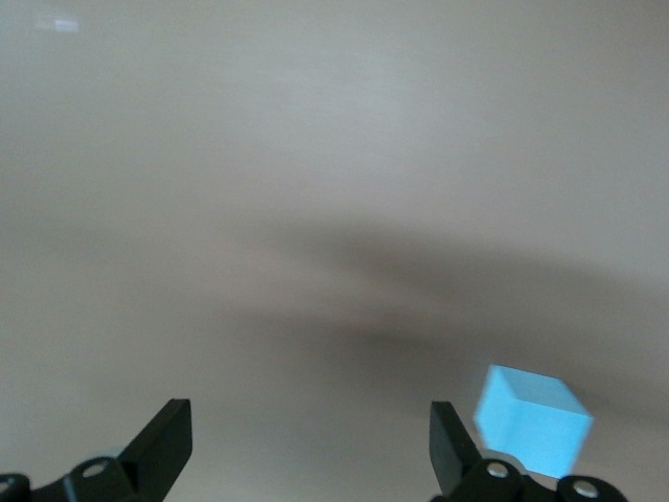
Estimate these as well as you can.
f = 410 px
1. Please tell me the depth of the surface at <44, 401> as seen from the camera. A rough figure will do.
Approximately 373 millimeters.
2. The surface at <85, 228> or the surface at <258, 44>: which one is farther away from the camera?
The more distant is the surface at <85, 228>.
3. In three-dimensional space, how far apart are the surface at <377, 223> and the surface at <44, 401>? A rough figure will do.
The distance is about 348 millimeters.
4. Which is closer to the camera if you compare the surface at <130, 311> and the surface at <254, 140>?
That's the surface at <254, 140>.
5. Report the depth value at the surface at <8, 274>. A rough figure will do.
338 millimeters or so.
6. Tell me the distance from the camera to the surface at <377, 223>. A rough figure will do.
Somewhere near 311 millimeters.
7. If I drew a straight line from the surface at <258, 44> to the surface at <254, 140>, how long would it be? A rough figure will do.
About 64 millimeters apart.
